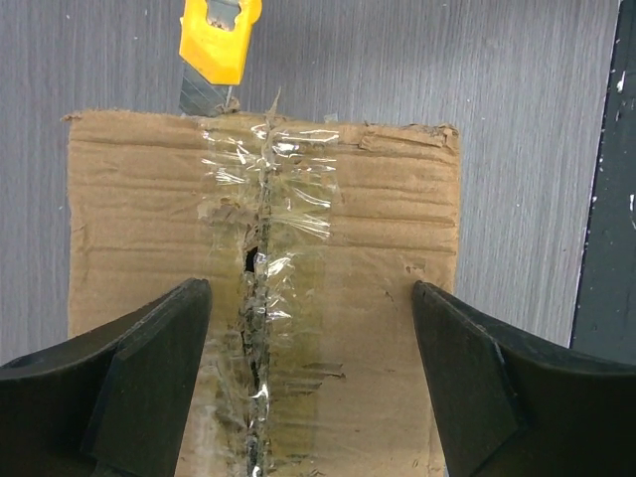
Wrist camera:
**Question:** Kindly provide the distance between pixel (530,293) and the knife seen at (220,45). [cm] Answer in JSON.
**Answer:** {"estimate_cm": 30.2}

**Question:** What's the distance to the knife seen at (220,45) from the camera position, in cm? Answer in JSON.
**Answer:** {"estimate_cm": 13.3}

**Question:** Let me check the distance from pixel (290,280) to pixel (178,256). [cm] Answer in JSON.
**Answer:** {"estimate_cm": 4.3}

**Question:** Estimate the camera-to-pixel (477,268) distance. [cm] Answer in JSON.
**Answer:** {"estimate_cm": 32.1}

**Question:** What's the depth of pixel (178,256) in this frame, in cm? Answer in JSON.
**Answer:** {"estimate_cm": 14.5}

